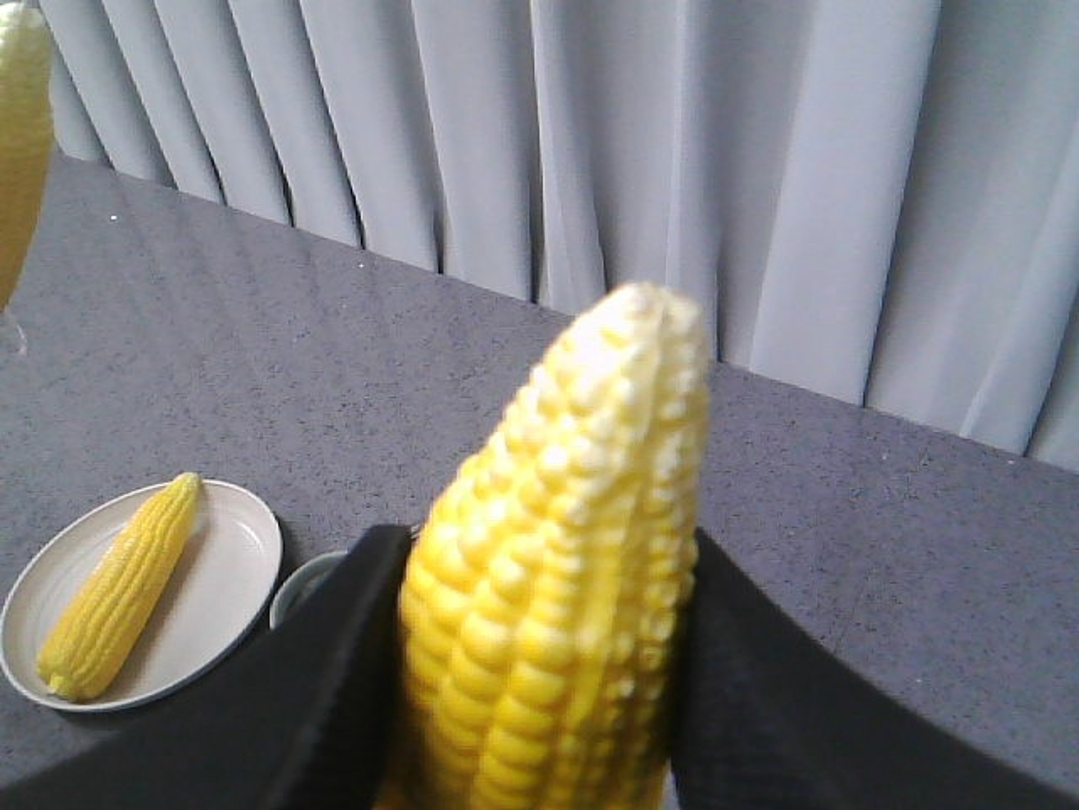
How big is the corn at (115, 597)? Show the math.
Physical size ≈ 18.6 cm
Opposite edges: (59, 696), (186, 473)
Size in the image = √((186 − 59)² + (696 − 473)²) = 257 px
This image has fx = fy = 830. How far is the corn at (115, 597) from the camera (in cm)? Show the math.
Depth = focal length × physical size / size in the image = 830 × 18.6 / 257 = 60.1 cm
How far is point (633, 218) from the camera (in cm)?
79.1
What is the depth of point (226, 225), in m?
1.100
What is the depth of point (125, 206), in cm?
116.0
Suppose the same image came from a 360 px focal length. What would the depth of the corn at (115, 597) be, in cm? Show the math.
Depth = focal length × physical size / size in the image = 360 × 18.6 / 257 = 26.1 cm
